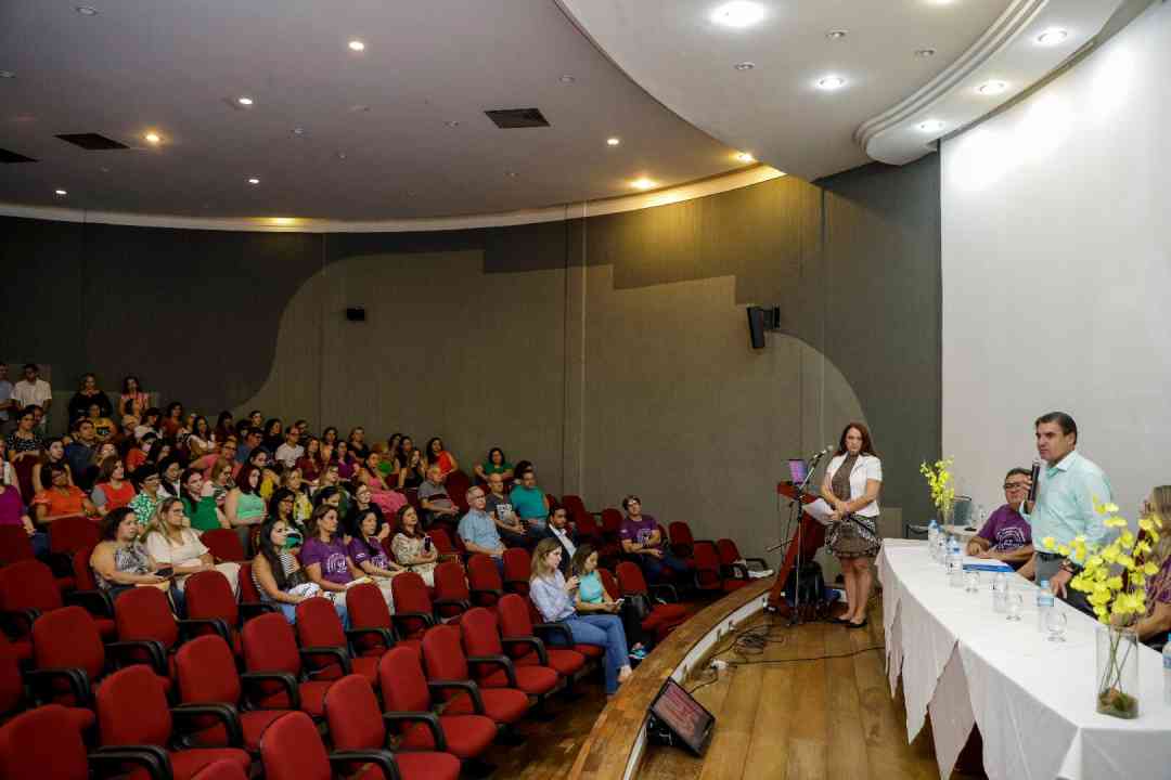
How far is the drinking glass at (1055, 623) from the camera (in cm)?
296.3
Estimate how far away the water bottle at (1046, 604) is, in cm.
306.8
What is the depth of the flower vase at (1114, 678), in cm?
231.1
